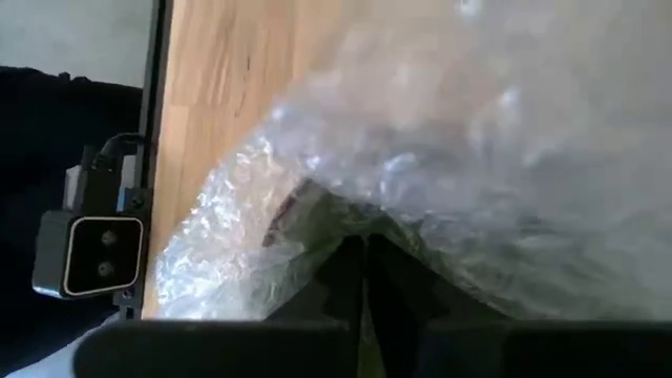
The bubble wrap near x=494, y=180 sits sixteen centimetres from the camera.
Of the spot at x=152, y=188 and the spot at x=402, y=42, the lower depth value goes to the spot at x=402, y=42.
Comparing the spot at x=604, y=165 and the spot at x=281, y=36, the more distant object is the spot at x=281, y=36.
The scene depth at the spot at x=179, y=121 is twenty-two centimetres.
The spot at x=84, y=198 has a depth from the camera of nineteen centimetres.
A straight line from the spot at x=84, y=198 to the bubble wrap near x=494, y=180 would be twenty-two centimetres long.
The real-world distance between the spot at x=245, y=38 and the spot at x=402, y=42 is approximately ten centimetres.
